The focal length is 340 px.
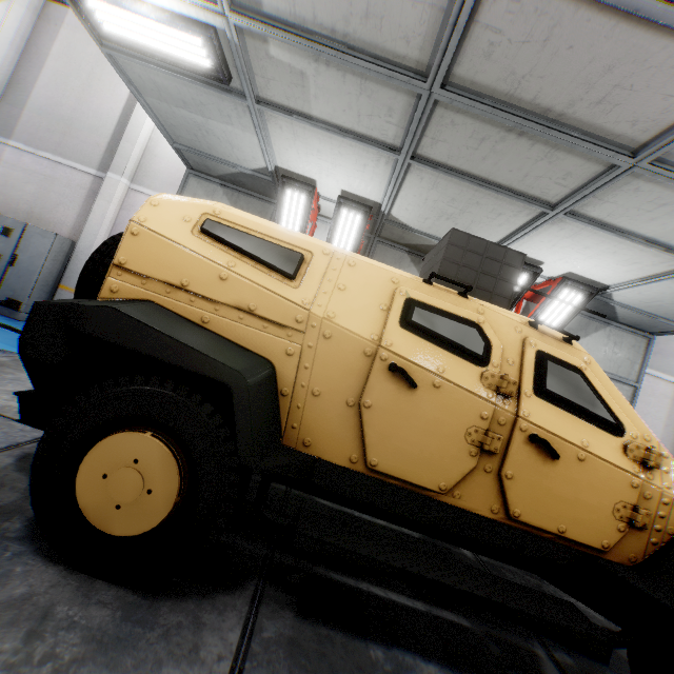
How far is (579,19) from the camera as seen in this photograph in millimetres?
2250

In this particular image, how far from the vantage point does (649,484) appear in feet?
6.50

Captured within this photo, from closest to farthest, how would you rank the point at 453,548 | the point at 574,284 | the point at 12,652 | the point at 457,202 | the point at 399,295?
1. the point at 12,652
2. the point at 399,295
3. the point at 453,548
4. the point at 457,202
5. the point at 574,284

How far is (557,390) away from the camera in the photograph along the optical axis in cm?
204

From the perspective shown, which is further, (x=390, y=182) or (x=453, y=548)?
(x=390, y=182)

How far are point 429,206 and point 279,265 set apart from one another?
12.8ft

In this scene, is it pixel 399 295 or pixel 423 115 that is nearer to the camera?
pixel 399 295

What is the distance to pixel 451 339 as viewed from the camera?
2.03 metres

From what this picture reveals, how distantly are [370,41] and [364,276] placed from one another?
2.29 m

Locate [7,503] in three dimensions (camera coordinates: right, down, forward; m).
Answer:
(-1.84, 0.93, 1.88)

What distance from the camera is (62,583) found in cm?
153

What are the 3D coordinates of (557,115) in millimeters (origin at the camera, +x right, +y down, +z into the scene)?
(1942, -1952, 2967)

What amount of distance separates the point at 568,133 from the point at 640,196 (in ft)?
4.05

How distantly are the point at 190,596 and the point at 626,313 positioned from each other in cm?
795

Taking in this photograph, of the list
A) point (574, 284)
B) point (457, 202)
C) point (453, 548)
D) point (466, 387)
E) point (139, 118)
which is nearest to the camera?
point (466, 387)

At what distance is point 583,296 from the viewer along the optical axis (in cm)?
574

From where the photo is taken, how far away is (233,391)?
163cm

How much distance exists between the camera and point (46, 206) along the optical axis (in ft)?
28.2

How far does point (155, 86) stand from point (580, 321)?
27.4 feet

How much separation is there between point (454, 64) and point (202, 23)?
248 centimetres

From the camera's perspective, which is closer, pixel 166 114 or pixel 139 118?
pixel 166 114

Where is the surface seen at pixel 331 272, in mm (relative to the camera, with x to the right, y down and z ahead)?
(-36, -406, 2113)

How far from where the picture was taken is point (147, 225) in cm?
199
